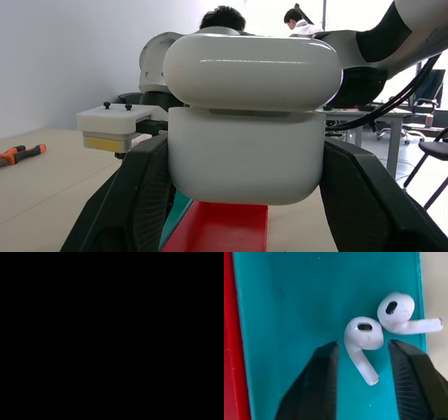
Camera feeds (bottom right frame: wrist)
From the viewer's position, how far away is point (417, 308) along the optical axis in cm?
11.9

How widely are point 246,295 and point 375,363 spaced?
2.79 inches

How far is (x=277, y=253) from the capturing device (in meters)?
0.117

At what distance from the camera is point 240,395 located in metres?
0.095

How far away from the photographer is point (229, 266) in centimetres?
9.1

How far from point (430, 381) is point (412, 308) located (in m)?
0.051

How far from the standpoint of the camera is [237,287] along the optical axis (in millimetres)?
90

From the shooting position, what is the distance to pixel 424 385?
0.064 metres

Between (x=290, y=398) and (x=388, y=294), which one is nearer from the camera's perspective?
(x=290, y=398)

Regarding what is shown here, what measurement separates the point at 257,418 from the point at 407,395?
0.063 metres

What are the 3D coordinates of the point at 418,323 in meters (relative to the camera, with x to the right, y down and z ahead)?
(0.041, -0.006, 0.108)

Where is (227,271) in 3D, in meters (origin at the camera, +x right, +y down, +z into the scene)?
(-0.043, -0.025, 0.090)

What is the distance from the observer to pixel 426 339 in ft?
0.400

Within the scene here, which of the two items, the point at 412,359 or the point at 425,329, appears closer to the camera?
the point at 412,359

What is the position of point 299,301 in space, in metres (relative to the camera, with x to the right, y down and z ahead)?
(-0.019, -0.018, 0.120)

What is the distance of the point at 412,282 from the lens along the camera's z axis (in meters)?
0.117

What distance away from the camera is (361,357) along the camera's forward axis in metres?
0.111

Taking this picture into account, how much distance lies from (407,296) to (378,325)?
20mm

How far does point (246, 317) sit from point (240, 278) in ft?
0.050

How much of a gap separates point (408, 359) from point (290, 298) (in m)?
0.072

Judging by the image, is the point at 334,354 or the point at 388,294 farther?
the point at 388,294
